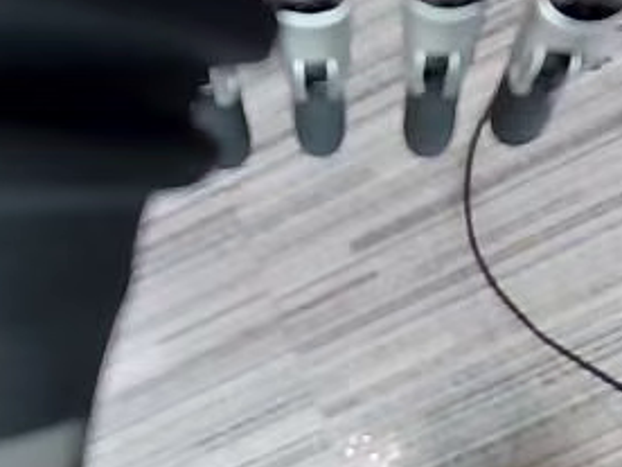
Say the depth of pixel <190, 224>. about 68.4 centimeters
In terms of distance from the camera, does pixel <7, 242> exceed pixel <330, 1>? no
please estimate depth for pixel <282, 224> about 65.9 centimeters
Could you estimate how far pixel <458, 411> is from the camera? about 56.9 centimeters
How far back from the lens is pixel <454, 310>? about 59.2 centimeters
How far is it from pixel <190, 224> over to pixel <454, 310>? about 27.3 centimeters
